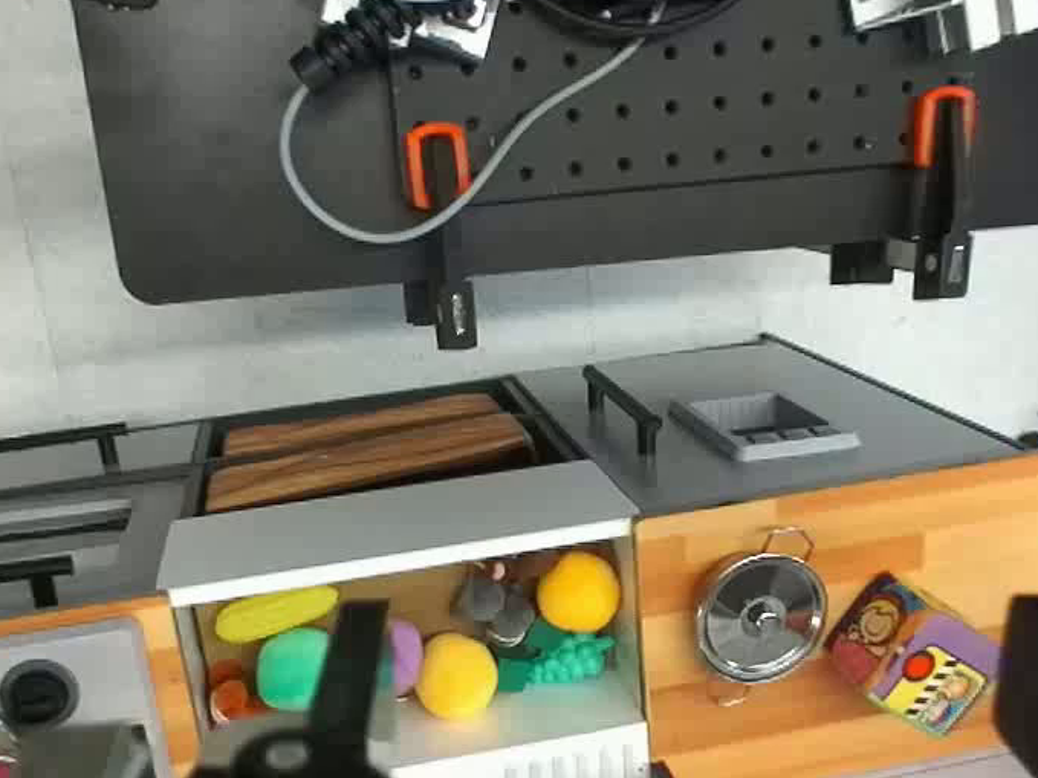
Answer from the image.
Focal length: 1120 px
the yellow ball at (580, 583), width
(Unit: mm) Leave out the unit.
58

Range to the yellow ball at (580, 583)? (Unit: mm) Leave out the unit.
844

